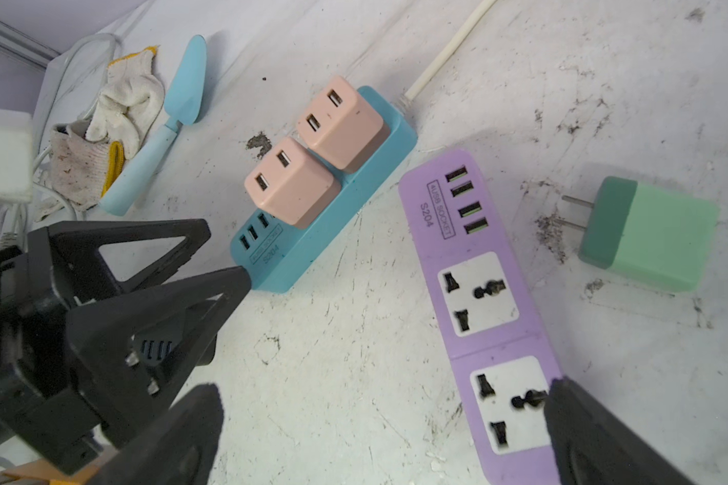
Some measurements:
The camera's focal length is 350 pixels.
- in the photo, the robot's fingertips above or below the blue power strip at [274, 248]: below
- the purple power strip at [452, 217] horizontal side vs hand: right
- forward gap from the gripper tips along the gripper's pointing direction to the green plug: 7.5 cm
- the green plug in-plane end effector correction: 12.7 cm right and 0.5 cm up
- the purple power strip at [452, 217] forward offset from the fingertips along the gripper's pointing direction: 11.1 cm
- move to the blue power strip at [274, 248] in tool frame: 7.2 cm left, 5.2 cm down and 14.6 cm forward
